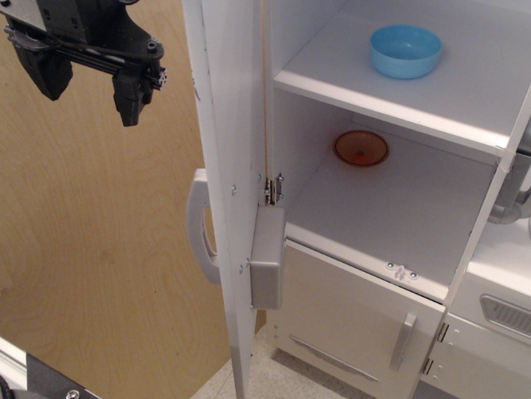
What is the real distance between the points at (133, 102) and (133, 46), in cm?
3.6
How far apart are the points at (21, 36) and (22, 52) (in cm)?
1.0
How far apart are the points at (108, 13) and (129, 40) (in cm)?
2.1
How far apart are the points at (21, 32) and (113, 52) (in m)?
0.063
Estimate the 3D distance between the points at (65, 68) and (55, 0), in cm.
8.7
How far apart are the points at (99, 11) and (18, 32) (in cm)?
5.8
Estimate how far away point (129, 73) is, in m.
0.289
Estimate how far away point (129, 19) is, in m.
0.288
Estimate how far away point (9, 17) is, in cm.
29.4
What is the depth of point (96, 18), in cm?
27.4
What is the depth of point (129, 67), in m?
0.290
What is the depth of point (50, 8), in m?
0.262
